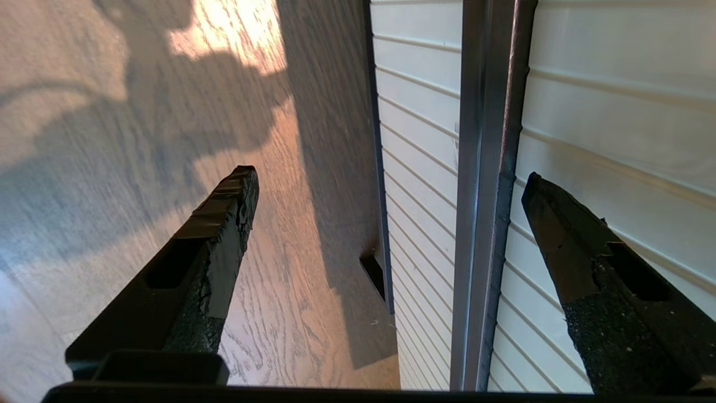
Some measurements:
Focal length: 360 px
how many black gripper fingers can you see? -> two
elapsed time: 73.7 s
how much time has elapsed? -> 73.7 s
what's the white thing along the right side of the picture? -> a white panel with ridges
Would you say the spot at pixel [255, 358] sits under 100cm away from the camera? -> yes
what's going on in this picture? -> a gripper with two black fingers is held next to a white ridged panel with dark metal edging, over a wood-look floor with shadows on it.
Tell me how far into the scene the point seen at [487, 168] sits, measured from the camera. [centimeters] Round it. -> 15
